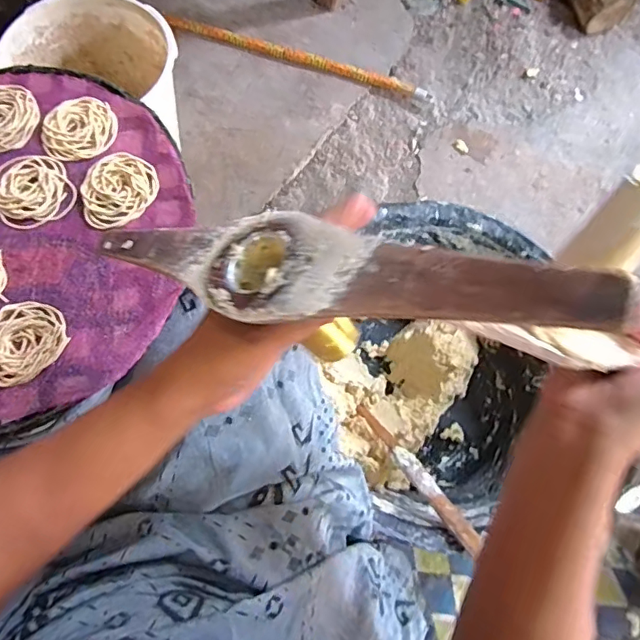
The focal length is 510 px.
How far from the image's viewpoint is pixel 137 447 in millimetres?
308

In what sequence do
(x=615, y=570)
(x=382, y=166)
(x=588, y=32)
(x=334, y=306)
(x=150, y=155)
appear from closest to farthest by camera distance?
(x=334, y=306) < (x=150, y=155) < (x=615, y=570) < (x=382, y=166) < (x=588, y=32)

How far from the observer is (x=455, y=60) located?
1040mm

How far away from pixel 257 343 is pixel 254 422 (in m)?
0.196

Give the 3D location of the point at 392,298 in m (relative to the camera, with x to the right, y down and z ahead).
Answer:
(0.029, -0.010, 0.219)

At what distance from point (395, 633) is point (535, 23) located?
1.152 metres

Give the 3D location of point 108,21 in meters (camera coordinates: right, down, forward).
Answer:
(-0.322, -0.454, 0.705)

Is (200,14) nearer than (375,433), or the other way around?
(375,433)

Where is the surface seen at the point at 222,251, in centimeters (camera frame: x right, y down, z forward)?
(-5.7, -3.9, 28.3)

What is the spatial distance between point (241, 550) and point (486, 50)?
41.28 inches

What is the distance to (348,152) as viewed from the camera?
3.083ft

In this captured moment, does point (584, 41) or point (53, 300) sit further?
point (584, 41)

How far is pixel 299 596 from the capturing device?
1.391 ft

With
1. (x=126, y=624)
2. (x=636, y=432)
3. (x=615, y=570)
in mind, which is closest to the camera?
(x=636, y=432)

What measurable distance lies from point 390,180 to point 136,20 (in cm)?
50.0

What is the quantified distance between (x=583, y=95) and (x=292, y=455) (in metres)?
0.962

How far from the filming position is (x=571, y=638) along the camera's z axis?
0.362 meters

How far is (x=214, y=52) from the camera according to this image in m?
0.967

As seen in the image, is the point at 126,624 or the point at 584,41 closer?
the point at 126,624

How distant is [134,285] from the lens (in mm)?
409

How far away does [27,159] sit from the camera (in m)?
0.429

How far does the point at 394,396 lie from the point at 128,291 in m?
0.488

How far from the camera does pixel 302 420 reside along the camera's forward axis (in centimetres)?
49.5
